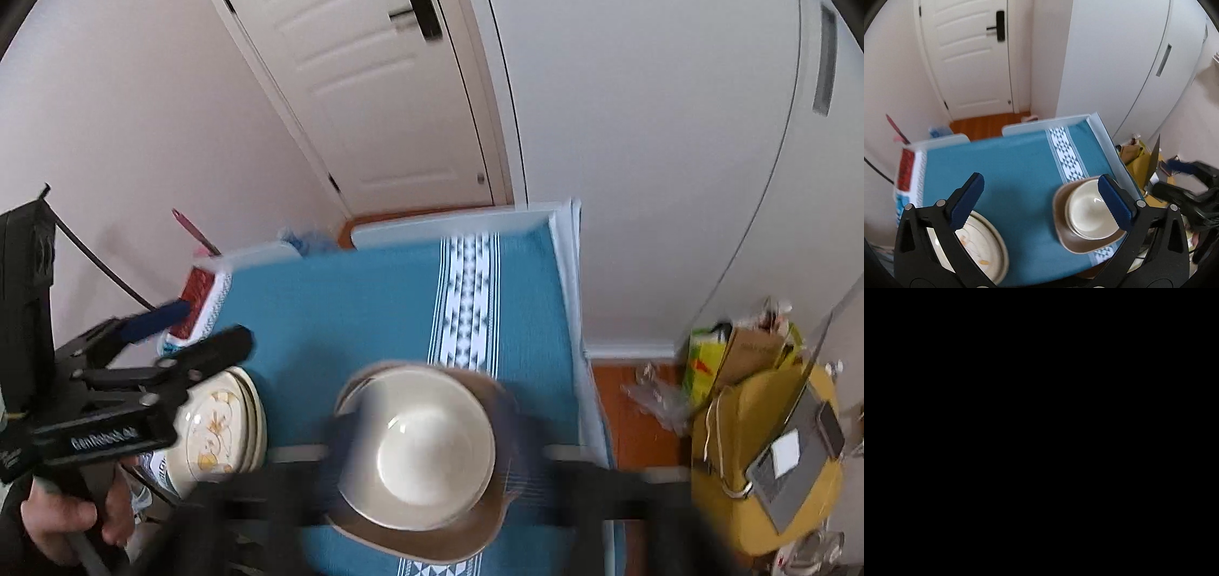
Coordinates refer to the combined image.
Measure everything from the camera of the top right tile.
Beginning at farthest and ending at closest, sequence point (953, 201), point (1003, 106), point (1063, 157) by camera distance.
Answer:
point (1003, 106)
point (1063, 157)
point (953, 201)

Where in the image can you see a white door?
(970, 57)

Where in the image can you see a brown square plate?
(1077, 246)

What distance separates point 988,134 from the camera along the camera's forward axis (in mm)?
1343

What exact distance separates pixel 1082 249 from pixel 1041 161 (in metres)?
0.26

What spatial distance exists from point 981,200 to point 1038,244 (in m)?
0.17

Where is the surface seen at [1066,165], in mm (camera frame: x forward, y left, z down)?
(358, -68, 72)

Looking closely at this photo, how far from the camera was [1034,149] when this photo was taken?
1.260 ft

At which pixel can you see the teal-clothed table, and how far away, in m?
[1008, 164], 0.352 m

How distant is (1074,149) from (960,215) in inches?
14.11

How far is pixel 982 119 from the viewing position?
148.5 cm

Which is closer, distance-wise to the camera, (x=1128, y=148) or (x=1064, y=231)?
(x=1064, y=231)

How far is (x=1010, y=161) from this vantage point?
1.170 feet

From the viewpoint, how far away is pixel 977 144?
0.36 meters

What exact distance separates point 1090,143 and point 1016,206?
0.927 feet

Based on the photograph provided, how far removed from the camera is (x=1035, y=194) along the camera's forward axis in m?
0.32

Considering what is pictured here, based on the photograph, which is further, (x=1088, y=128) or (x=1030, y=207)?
(x=1088, y=128)

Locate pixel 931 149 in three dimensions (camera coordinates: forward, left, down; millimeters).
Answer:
(340, 365, 36)

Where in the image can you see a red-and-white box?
(905, 168)

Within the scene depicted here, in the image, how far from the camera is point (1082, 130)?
42.6cm

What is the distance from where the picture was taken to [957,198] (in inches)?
2.71
